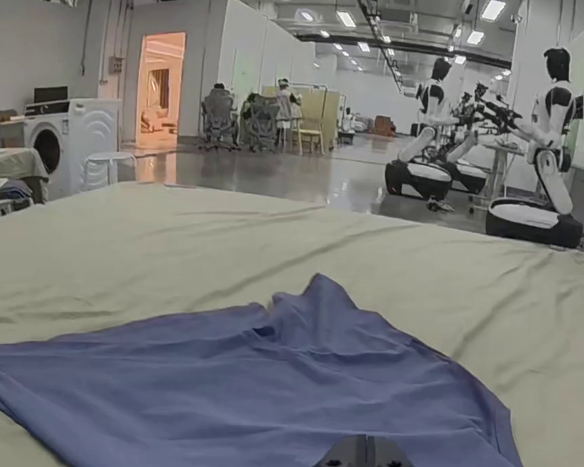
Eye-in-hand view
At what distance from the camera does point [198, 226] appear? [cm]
About 95.0 cm.
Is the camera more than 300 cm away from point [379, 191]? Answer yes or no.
Yes.
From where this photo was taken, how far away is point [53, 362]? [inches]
Around 15.4 in.
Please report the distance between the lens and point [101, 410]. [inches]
12.9 in or so.
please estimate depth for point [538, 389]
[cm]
Somewhere near 38.5 cm.
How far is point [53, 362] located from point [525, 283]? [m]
They're about 0.863 m apart.
